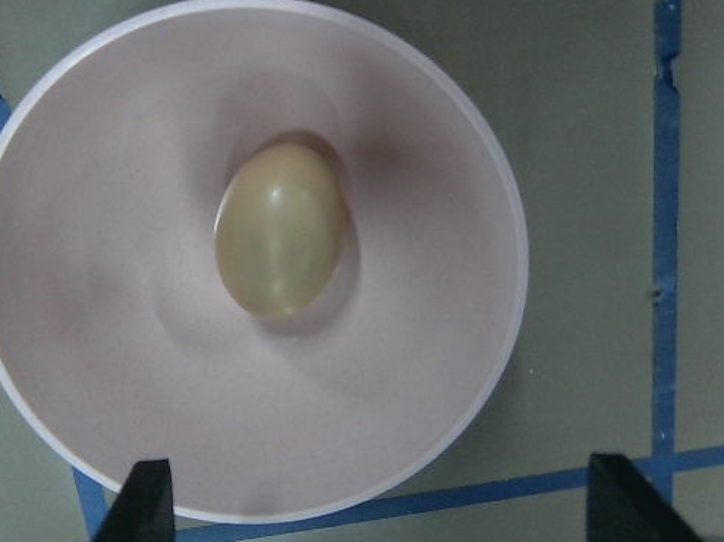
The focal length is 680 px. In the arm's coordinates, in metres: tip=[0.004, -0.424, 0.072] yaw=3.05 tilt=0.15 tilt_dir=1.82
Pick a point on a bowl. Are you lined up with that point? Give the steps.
Bowl: pixel (120, 346)
Spot straight below the gripper: (347, 347)
Offset right in the image ≈ -0.074 m
Offset up in the image ≈ 0.006 m
Image right, in the arm's axes = (cos(yaw), sin(yaw)) = (cos(3.05), sin(3.05)) = (-0.996, 0.091)
Image up, in the arm's axes = (-sin(yaw), cos(yaw)) = (-0.091, -0.996)
Move = offset right * image right + offset up * image up = -0.074 * (-0.996, 0.091) + 0.006 * (-0.091, -0.996) = (0.073, -0.013) m
New position = tip + move = (0.004, -0.424) + (0.073, -0.013) = (0.077, -0.437) m
Length of the move = sqrt(0.073^2 + (-0.013)^2) = 0.074 m
Lined up (within 0.02 m)? 0.074 >= 0.02, so no
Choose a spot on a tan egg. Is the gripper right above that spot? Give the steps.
Tan egg: pixel (280, 227)
Spot straight below the gripper: (347, 347)
Offset right in the image ≈ -0.021 m
Offset up in the image ≈ 0.047 m
Image right, in the arm's axes = (cos(yaw), sin(yaw)) = (cos(3.05), sin(3.05)) = (-0.996, 0.091)
Image up, in the arm's axes = (-sin(yaw), cos(yaw)) = (-0.091, -0.996)
Move = offset right * image right + offset up * image up = -0.021 * (-0.996, 0.091) + 0.047 * (-0.091, -0.996) = (0.017, -0.049) m
New position = tip + move = (0.004, -0.424) + (0.017, -0.049) = (0.021, -0.473) m
Length of the move = sqrt(0.017^2 + (-0.049)^2) = 0.052 m
Lined up (within 0.02 m)? 0.052 >= 0.02, so no
